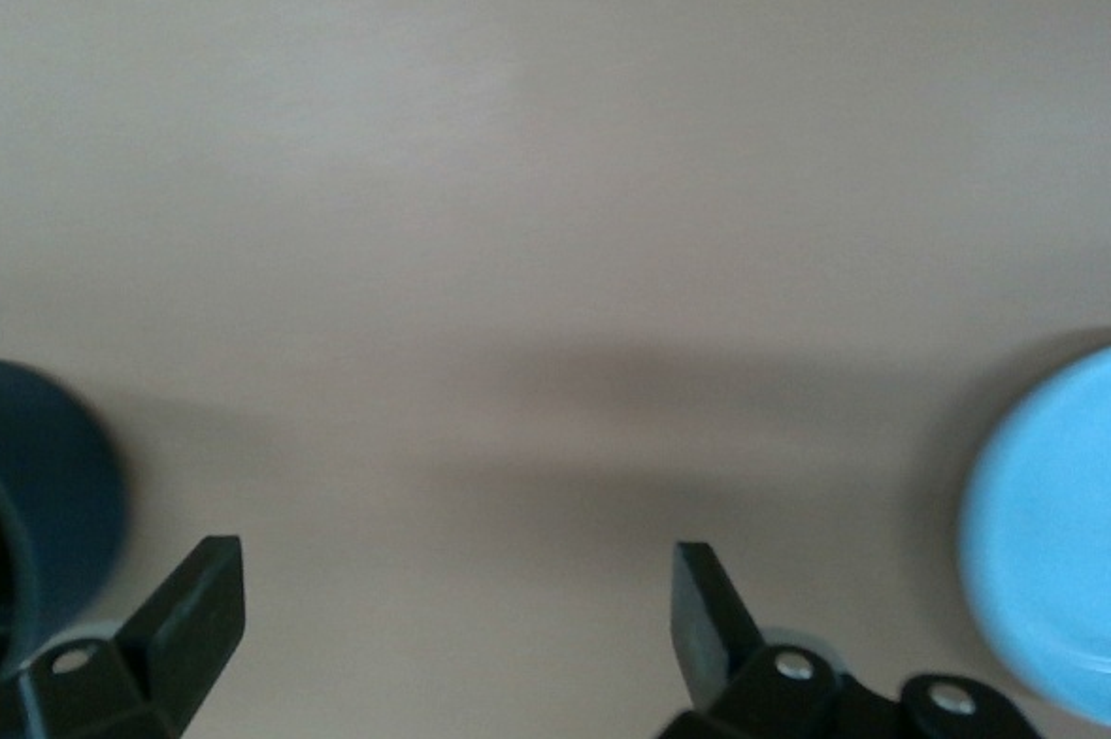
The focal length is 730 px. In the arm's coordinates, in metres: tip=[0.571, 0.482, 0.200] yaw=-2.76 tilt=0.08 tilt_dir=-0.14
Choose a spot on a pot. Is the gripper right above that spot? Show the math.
Pot: at (36, 466)
Where the gripper would land: (514, 374)
Offset right in the image ~ -0.215 m
Offset up in the image ~ -0.030 m
Image right, in the arm's axes = (cos(yaw), sin(yaw)) = (cos(-2.76), sin(-2.76)) = (-0.928, -0.372)
Image up, in the arm's axes = (-sin(yaw), cos(yaw)) = (0.372, -0.928)
Move = offset right * image right + offset up * image up = -0.215 * (-0.928, -0.372) + (-0.030) * (0.372, -0.928) = (0.188, 0.108) m
Target = tip + move = (0.571, 0.482) + (0.188, 0.108) = (0.759, 0.590) m
Distance to move = sqrt(0.188**2 + 0.108**2) = 0.217 m
Lined up (within 0.02 m)? 0.217 >= 0.02, so no
